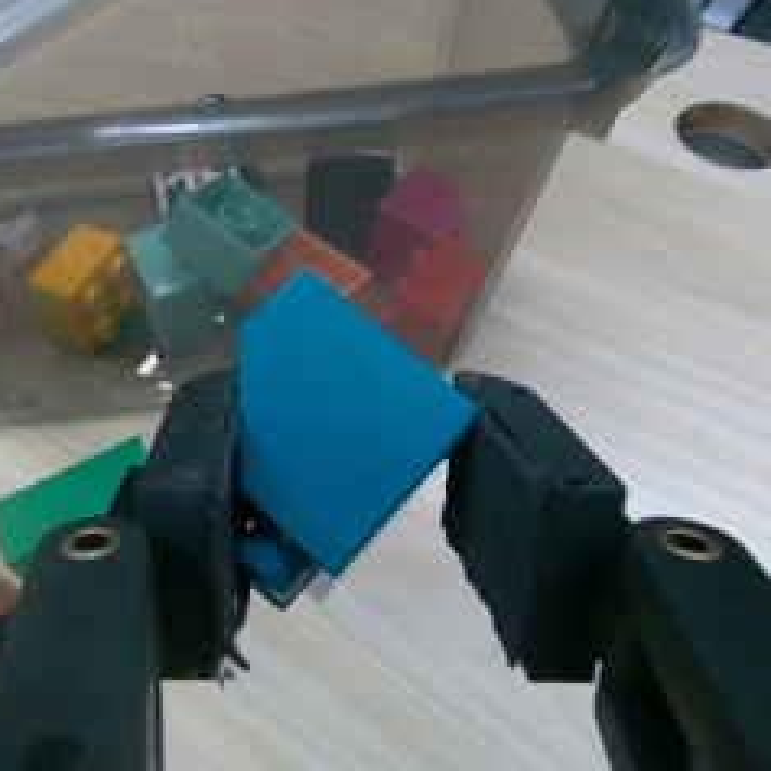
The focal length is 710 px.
Is the blue brick @ 352,418 supposed to come closer to the camera or go farther from the camera to get to the bin @ 34,174?
=> farther
Horizontally, relative to the teal block @ 226,226, is the bin @ 34,174 left or right in the picture?
=> left
The location of the teal block @ 226,226: how do I move the blue brick @ 352,418 there, using the camera's left/right, up/down and forward/back?
=> left 0.023 m, up 0.042 m, forward 0.082 m
The blue brick @ 352,418 stays where it is. Does the bin @ 34,174 need to move up or down in the image to get there?
=> down
Can you confirm whether the blue brick @ 352,418 is narrower than 0.05 m?
=> yep
